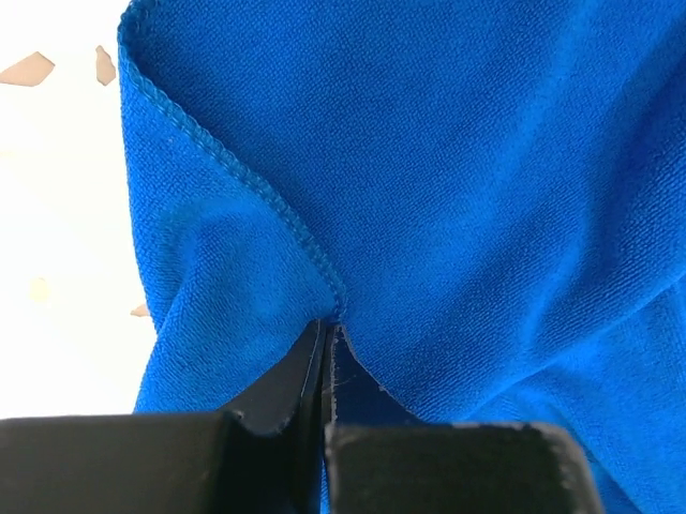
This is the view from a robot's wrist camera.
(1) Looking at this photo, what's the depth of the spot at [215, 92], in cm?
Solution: 11.9 cm
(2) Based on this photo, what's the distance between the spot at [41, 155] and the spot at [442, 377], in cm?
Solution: 15.0 cm
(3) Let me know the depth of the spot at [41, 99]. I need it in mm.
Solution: 123 mm
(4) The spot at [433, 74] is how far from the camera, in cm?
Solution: 12.3 cm
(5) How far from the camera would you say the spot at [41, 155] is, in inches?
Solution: 5.1 in
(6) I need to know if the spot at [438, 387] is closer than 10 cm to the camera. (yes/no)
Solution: no
